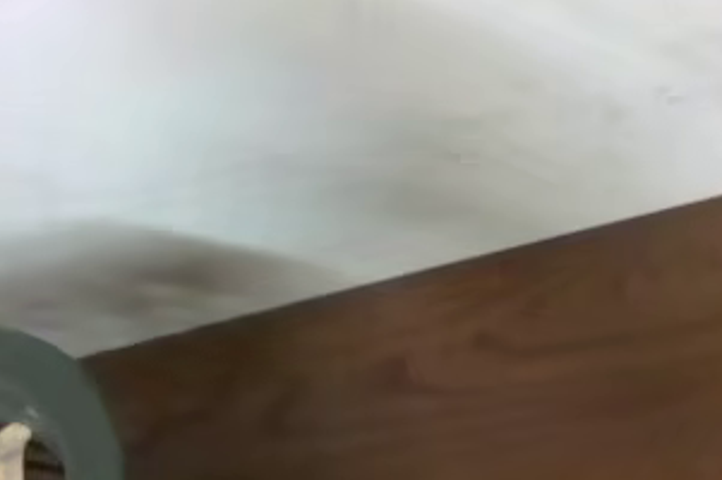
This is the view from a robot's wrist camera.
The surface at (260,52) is twenty-four centimetres above the table.
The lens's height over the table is fifty-three centimetres.
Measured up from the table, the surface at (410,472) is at zero centimetres.
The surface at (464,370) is zero centimetres above the table.
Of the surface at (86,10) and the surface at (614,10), the surface at (614,10) is lower.
